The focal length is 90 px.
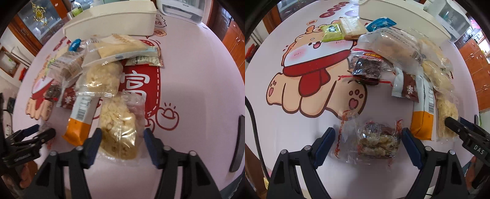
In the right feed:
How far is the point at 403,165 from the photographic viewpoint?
0.121 metres

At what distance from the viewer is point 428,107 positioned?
132 millimetres

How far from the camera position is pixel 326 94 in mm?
130

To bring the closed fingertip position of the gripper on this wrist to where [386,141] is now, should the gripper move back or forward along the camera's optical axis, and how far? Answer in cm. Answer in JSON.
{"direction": "back", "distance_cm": 3.2}

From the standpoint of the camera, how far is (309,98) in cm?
12.3

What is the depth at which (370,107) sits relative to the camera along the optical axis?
0.136 metres

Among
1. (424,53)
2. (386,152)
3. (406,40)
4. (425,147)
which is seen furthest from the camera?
(424,53)

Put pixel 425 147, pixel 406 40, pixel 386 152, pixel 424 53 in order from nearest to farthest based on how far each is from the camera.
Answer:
pixel 425 147, pixel 386 152, pixel 406 40, pixel 424 53

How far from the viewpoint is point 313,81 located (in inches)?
5.15

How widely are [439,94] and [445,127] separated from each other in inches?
2.66

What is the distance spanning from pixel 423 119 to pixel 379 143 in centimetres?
8.0

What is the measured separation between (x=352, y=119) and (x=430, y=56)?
0.192m

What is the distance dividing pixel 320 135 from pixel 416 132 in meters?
0.139

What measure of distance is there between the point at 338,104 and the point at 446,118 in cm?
19.5

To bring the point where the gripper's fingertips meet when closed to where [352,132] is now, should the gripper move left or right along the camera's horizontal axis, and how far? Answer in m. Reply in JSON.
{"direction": "left", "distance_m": 0.020}

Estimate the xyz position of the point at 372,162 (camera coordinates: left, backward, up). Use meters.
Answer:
(-0.009, -0.116, -0.084)

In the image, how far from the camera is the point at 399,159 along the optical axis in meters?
0.123

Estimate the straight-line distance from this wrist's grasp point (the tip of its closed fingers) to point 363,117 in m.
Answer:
0.017

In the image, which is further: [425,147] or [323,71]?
[323,71]

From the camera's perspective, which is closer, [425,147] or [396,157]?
[425,147]

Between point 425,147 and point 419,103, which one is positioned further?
point 419,103

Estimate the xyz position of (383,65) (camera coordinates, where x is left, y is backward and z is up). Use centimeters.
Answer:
(-2.7, -13.8, 6.1)

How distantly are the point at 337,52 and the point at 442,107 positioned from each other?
0.230 meters

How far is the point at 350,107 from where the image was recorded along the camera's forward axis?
0.131 meters

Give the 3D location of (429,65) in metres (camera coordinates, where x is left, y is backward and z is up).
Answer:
(-0.121, -0.142, 0.074)

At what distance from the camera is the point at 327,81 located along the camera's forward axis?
0.135 m

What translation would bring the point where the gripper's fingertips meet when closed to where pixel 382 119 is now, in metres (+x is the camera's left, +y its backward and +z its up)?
(-0.022, -0.004, 0.012)
